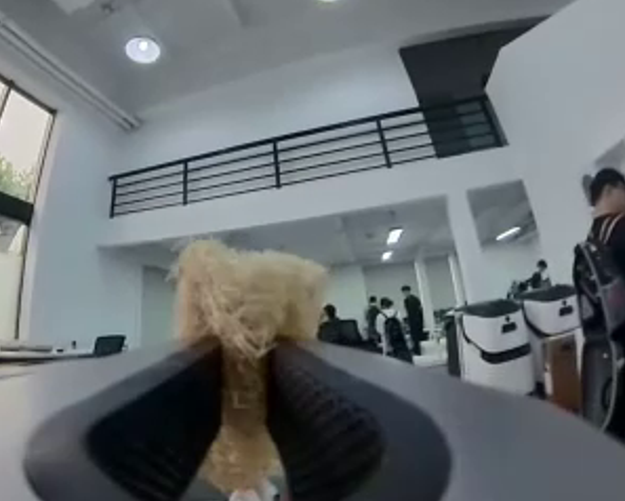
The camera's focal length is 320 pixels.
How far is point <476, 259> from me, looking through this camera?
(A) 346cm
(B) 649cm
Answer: (A) 346cm
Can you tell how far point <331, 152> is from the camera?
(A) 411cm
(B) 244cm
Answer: (A) 411cm
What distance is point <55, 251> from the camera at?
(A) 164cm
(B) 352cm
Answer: (B) 352cm
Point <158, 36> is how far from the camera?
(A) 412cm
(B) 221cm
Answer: (A) 412cm
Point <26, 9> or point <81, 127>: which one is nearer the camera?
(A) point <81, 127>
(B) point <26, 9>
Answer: (B) point <26, 9>
